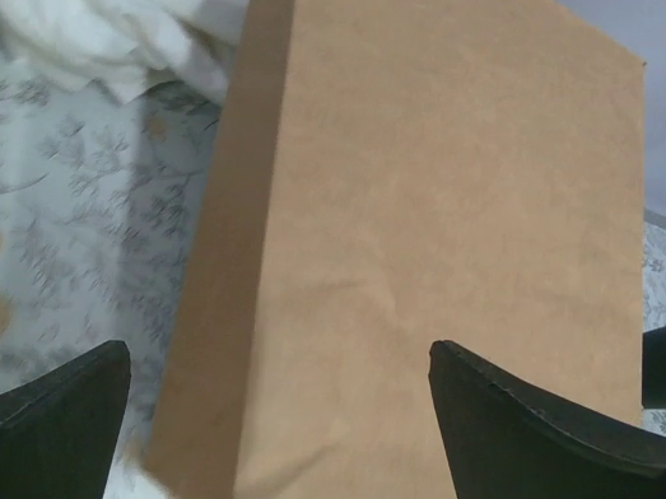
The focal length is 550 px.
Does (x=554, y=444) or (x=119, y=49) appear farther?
(x=119, y=49)

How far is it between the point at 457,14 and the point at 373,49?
6.4cm

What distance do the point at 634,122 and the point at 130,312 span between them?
340 millimetres

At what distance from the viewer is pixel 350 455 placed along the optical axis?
21.8 cm

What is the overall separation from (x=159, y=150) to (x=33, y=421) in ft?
0.939

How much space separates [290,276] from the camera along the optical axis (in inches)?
8.65

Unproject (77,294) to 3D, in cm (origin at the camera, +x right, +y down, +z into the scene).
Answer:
(-14.1, 2.5, 29.0)

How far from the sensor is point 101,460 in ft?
0.393

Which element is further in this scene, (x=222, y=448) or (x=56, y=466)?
(x=222, y=448)

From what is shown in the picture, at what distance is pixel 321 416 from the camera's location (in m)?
0.214

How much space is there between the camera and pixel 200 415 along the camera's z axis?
0.228m

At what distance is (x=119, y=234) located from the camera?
0.316m

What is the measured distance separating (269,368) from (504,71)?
21.3 cm

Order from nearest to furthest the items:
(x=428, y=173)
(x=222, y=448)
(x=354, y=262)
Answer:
(x=222, y=448)
(x=354, y=262)
(x=428, y=173)

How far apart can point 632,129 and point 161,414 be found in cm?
33.9

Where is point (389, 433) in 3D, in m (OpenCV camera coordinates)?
(0.024, 0.078, 0.231)

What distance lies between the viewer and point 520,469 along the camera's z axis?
0.094 meters

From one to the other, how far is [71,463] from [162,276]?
227 millimetres

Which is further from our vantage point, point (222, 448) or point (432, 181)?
point (432, 181)

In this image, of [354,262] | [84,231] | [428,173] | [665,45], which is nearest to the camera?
[354,262]

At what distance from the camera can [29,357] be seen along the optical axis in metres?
0.266

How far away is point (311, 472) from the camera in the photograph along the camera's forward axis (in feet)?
0.677

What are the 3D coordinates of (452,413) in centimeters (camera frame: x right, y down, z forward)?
(2.8, 3.9, 13.1)
